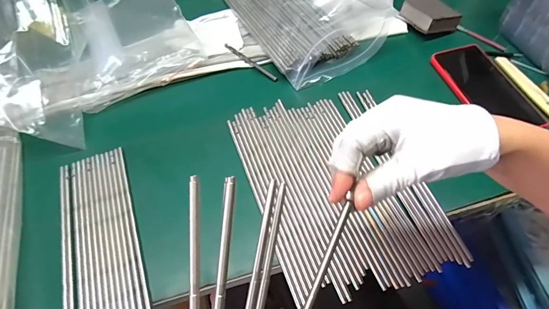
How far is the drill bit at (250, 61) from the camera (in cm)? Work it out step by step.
Edges: (224, 45), (277, 80)
True size ~ 10.1 cm
Apparent size = sqrt((277 - 224)**2 + (80 - 45)**2) = 64 px
Focal length ~ 340 px
Distance from the camera = focal length * true size / apparent size = 340 * 10.1 / 64 = 53.7 cm
